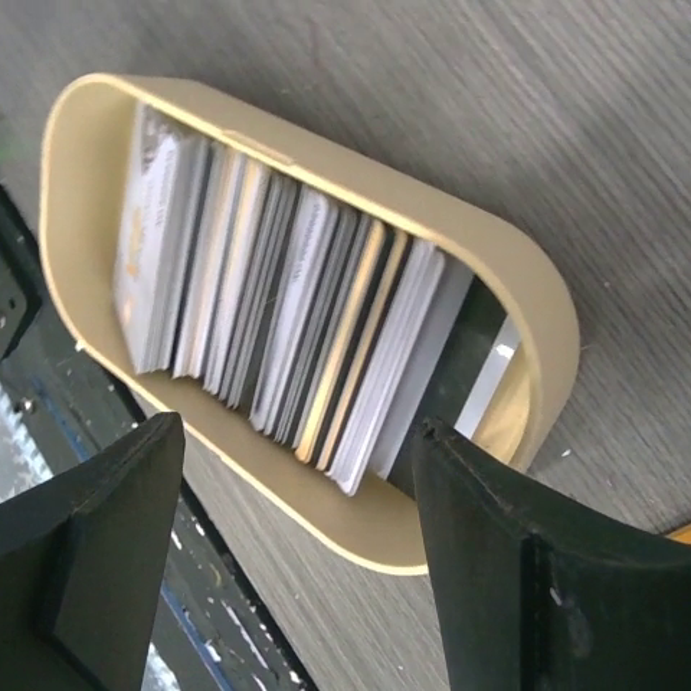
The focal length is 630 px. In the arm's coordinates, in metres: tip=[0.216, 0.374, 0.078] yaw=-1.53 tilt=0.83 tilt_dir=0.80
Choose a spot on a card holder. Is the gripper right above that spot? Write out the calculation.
Card holder: at (366, 524)
Going straight down, the gripper lands at: (376, 383)
Gap right in the picture: about -0.001 m
Gap up in the picture: about -0.046 m
Picture right, in the arm's axes = (cos(yaw), sin(yaw)) = (cos(-1.53), sin(-1.53)) = (0.041, -0.999)
Picture up, in the arm's axes = (-sin(yaw), cos(yaw)) = (0.999, 0.041)
Move = gap right * picture right + gap up * picture up = -0.001 * (0.041, -0.999) + (-0.046) * (0.999, 0.041) = (-0.046, -0.001) m
New position = tip + move = (0.216, 0.374) + (-0.046, -0.001) = (0.170, 0.373) m
Distance to move = sqrt((-0.046)^2 + (-0.001)^2) = 0.046 m
Lined up (within 0.02 m)? 0.046 >= 0.02, so no
